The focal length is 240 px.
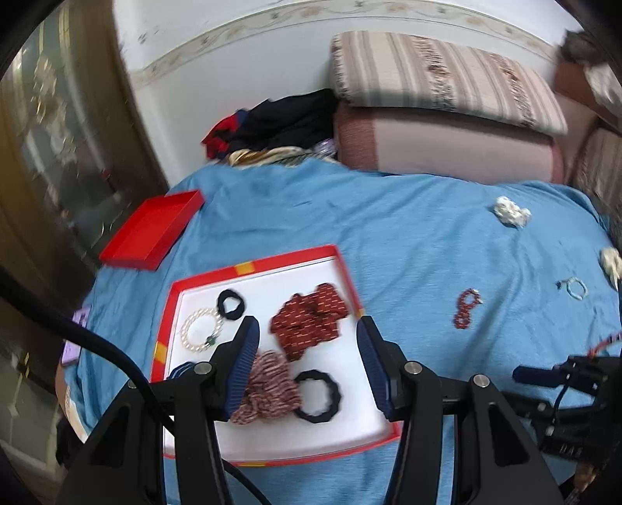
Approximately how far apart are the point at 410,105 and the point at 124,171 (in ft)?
3.561

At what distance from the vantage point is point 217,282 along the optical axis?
1.145 feet

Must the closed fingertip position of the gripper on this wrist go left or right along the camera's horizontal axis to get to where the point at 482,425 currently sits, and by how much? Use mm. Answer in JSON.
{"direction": "right", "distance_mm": 51}

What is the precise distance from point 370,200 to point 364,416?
0.399 metres

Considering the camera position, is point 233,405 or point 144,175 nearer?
point 233,405

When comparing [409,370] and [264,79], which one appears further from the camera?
[264,79]

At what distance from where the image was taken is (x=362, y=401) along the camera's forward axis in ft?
0.686

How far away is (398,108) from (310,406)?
0.664 meters

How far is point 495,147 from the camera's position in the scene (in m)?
0.462

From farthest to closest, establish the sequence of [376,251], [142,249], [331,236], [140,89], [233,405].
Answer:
1. [140,89]
2. [142,249]
3. [331,236]
4. [376,251]
5. [233,405]

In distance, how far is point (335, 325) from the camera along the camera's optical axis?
25.3 centimetres

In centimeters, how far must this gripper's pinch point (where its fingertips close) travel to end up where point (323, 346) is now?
14.5

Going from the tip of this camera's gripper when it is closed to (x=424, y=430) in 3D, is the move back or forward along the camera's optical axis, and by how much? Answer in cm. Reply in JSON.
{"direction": "back", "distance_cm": 8.4}

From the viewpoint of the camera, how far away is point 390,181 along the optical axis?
20.80 inches

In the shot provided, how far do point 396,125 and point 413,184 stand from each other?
0.171 meters

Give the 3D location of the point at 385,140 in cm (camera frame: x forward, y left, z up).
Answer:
(54.5, -19.9, 31.2)

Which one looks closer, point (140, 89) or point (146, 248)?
point (146, 248)

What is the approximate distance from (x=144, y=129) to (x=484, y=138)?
4.275 ft

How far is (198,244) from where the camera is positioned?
1.475 feet

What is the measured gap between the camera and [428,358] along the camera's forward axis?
23.3cm

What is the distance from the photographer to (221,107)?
0.785 meters

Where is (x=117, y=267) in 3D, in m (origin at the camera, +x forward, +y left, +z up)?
(0.436, 0.458, -0.018)

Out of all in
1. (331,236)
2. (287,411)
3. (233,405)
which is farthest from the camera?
(331,236)

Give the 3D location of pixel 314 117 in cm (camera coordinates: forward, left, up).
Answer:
(64.5, -1.7, 44.3)

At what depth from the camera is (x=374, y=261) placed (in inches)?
13.84

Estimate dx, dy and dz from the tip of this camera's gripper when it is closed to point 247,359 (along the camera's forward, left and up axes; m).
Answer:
(-0.037, 0.026, -0.008)

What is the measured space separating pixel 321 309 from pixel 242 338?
17.0 cm
